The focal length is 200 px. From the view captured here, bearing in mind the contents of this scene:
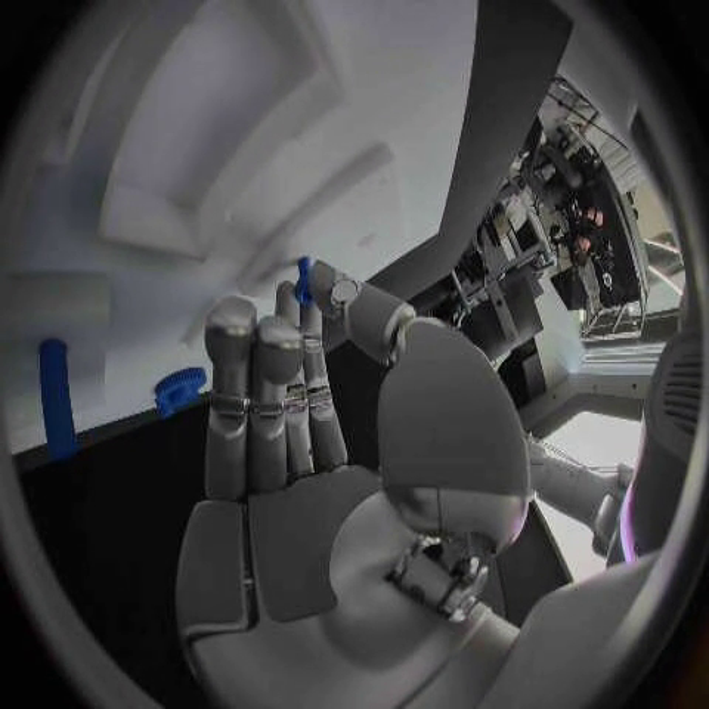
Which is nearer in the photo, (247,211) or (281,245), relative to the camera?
(247,211)

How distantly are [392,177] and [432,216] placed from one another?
0.092 metres

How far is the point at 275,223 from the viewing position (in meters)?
0.089

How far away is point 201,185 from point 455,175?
0.170 metres

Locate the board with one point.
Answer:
[222, 132]

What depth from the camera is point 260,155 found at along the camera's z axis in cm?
5.4

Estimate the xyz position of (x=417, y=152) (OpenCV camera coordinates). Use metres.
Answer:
(0.039, -0.091, 0.086)

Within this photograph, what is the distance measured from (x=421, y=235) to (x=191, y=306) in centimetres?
22.2

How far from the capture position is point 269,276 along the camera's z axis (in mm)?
126

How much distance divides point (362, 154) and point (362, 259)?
105 mm

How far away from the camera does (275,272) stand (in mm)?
125

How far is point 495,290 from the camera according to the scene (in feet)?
3.122

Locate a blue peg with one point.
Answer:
[58,401]

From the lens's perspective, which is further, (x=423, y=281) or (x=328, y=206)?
(x=423, y=281)

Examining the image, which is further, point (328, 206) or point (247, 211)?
point (328, 206)

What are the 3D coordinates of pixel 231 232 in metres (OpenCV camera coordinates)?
(-0.056, -0.046, 0.077)

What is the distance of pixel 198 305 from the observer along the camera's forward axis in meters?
0.104

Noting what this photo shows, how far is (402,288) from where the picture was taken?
420mm

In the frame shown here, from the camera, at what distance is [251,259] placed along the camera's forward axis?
102 mm
